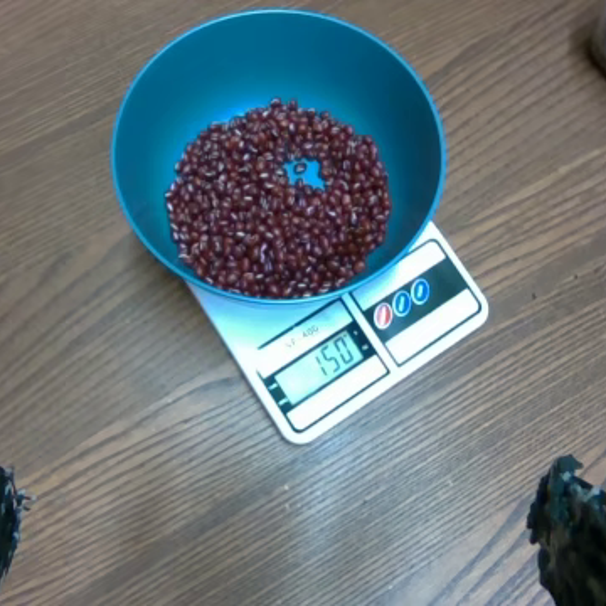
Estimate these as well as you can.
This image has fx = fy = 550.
Question: Shift needed to aim at the blue bowl seen at (x=142, y=125), excluding any forward motion in inches? Count right and up as positive.
Answer: (-3.0, 1.2)

Question: need to line the fingers up with the display seen at (x=320, y=357), which way, left or right?
Answer: right

Question: In the left-right direction, how far is the white scale seen at (x=436, y=320) from the fingers in inches? Count right as positive.
Answer: 3.8

Question: how far forward must the claw go to be level with the blue bowl seen at (x=142, y=125)
Use inches.
Answer: 9.3

Question: tcp to the white scale seen at (x=436, y=320) along the approach axis, how far
Use inches.
Answer: 9.1

